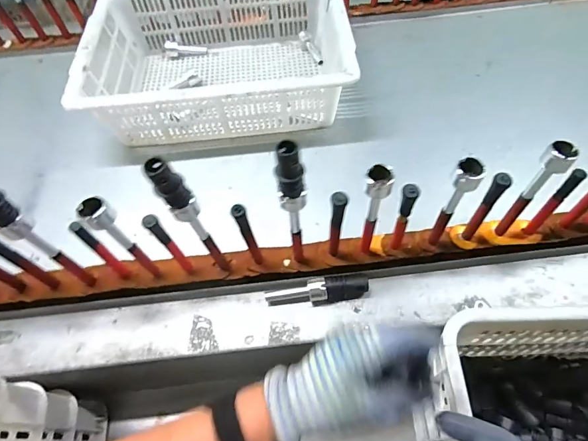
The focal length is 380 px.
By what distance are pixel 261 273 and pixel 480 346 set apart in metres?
0.337

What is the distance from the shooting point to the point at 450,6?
96.0cm

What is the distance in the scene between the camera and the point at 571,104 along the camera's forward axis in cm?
74.4

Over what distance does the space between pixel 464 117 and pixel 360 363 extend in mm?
664

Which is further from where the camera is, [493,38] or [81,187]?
[493,38]

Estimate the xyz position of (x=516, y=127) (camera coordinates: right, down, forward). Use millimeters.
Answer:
(442, -184, 739)

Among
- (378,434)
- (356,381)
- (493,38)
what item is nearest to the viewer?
(356,381)

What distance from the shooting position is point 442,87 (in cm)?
84.1

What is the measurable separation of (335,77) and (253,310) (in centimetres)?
41.3

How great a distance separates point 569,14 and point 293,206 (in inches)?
37.91

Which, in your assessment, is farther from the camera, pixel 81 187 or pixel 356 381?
pixel 81 187

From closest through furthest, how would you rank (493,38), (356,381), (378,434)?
1. (356,381)
2. (378,434)
3. (493,38)

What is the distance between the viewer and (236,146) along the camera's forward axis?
78.9 cm

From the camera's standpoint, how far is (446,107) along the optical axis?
807 mm

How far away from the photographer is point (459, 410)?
0.392m

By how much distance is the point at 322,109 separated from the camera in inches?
29.12

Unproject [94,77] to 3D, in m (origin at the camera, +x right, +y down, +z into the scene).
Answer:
(-0.371, -0.268, 0.742)

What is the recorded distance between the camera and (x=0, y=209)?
0.431 m

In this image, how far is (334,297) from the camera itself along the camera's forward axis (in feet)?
1.826

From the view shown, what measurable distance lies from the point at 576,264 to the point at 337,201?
423 millimetres

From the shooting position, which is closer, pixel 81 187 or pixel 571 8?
pixel 81 187

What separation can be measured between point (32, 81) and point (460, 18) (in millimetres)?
1034

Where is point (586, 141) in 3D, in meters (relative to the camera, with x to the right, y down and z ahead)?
(0.529, -0.143, 0.668)
